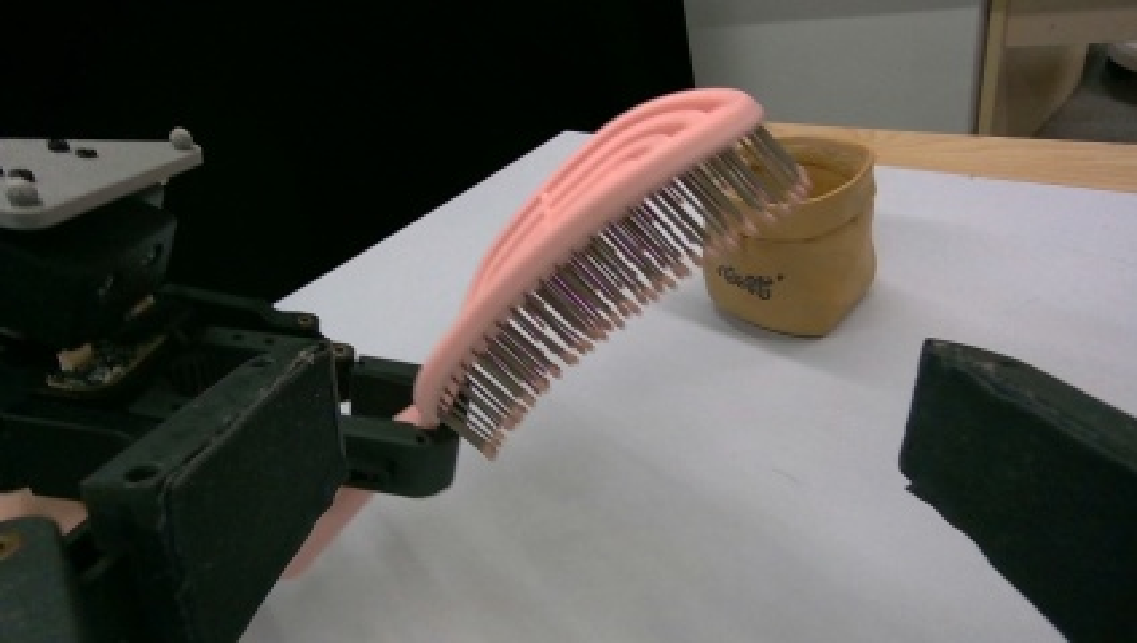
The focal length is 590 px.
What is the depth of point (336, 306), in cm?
47.2
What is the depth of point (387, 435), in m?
0.167
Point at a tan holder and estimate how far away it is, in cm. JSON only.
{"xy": [792, 279], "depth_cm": 26.5}
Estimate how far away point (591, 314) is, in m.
0.138
